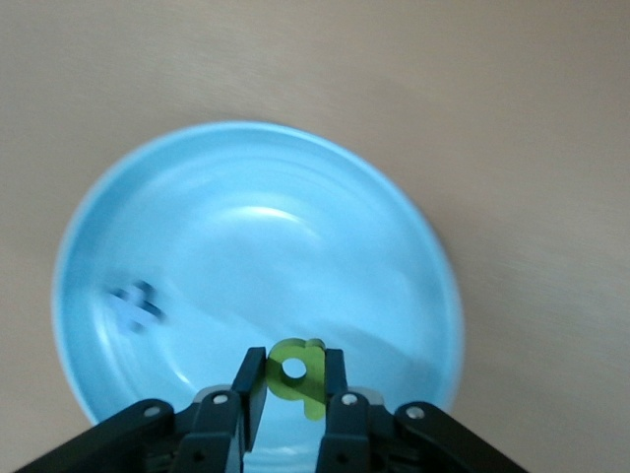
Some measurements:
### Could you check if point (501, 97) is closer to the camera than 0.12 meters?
no

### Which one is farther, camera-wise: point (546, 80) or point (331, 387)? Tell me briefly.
Farther: point (546, 80)

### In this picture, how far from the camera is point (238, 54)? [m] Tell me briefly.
Approximately 0.184 meters.

